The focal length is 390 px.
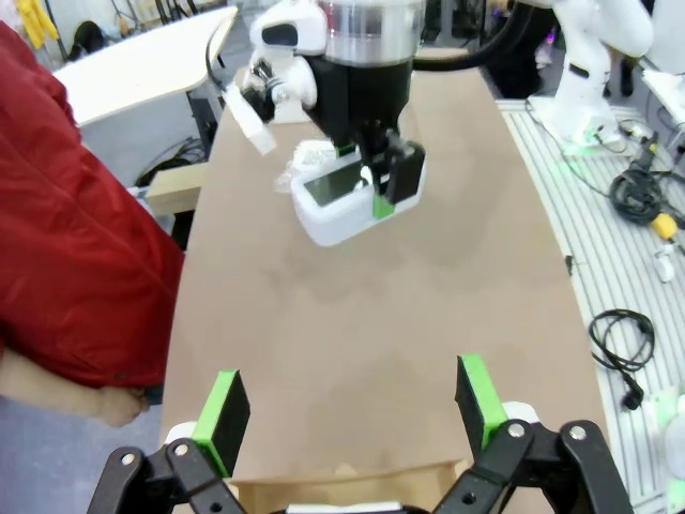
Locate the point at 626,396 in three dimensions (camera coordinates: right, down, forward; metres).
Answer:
(0.481, 0.228, 0.515)

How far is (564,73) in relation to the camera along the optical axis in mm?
744

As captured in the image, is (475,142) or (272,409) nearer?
(272,409)

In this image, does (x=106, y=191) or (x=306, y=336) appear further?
(x=106, y=191)

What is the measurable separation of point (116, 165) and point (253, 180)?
205.6 centimetres

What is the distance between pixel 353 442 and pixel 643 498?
0.536 m

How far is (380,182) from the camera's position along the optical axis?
34.2cm

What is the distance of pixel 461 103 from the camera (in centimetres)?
74.6

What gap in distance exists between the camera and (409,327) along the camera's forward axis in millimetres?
508

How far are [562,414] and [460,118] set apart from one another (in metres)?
0.572

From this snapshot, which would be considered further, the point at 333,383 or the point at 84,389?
the point at 84,389

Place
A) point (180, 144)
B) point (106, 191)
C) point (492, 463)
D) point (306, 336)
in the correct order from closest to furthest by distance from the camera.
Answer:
point (492, 463) < point (306, 336) < point (106, 191) < point (180, 144)

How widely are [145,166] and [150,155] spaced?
9.6cm

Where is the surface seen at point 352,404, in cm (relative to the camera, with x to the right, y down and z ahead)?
(0.9, 17.5, 46.1)

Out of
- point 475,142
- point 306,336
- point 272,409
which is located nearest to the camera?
point 272,409

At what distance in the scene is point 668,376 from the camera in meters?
0.529

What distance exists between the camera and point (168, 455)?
0.284 ft

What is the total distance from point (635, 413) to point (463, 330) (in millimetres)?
392

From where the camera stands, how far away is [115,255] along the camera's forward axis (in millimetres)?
561

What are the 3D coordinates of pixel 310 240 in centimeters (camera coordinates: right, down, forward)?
(-5.3, -3.5, 59.4)

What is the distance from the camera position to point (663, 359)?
0.549 meters

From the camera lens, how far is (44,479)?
1.187m

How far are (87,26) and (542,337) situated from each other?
15.414ft
